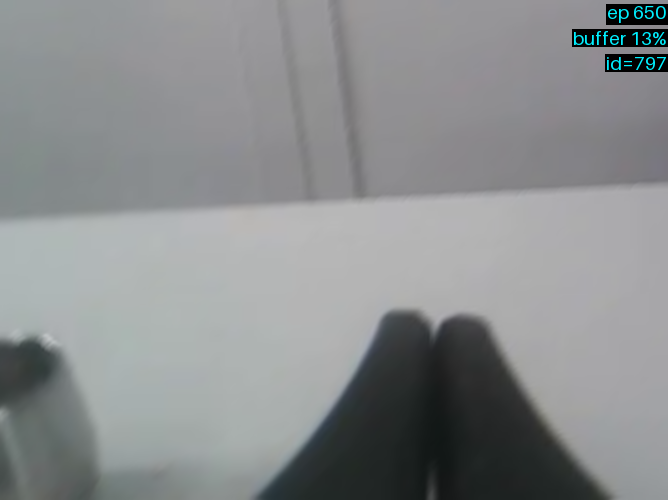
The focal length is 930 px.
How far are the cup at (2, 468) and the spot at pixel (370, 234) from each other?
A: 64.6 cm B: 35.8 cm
B
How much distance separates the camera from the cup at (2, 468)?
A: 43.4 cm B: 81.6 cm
A
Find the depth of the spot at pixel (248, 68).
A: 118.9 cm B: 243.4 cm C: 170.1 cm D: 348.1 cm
A
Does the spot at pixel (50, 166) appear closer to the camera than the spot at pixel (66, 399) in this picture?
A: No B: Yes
A
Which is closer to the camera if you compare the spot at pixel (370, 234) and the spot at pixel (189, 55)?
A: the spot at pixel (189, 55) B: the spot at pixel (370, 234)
B
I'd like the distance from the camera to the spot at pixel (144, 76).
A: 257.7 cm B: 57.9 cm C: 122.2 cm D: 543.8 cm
C
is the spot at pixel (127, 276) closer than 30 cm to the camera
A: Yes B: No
B
